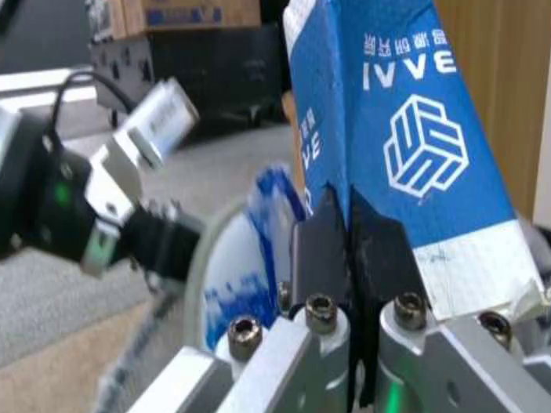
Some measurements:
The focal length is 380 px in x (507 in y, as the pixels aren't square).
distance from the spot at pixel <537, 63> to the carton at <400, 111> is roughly 49.7 cm
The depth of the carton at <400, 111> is 15.4 cm.
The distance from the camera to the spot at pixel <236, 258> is 20.1 cm.
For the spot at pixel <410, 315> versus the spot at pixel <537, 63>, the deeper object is the spot at pixel <537, 63>.
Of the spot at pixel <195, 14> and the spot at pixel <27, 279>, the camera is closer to the spot at pixel <27, 279>.
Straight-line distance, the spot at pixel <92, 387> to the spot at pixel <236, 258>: 57.5 cm.
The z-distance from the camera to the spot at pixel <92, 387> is 65.5 cm.
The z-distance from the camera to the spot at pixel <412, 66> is 15.7 cm.
